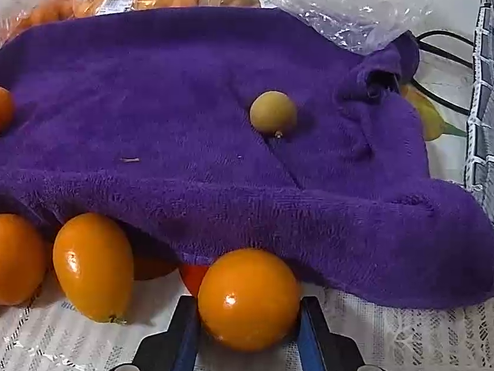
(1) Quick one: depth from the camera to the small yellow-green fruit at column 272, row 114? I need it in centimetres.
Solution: 17.4 centimetres or so.
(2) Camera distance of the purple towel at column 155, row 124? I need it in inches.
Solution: The camera is 7.7 inches from the purple towel at column 155, row 124.
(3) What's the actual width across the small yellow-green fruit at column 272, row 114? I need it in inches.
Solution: Maybe 0.9 inches.
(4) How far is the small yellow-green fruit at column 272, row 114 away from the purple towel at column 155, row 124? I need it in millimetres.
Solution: approx 69 millimetres
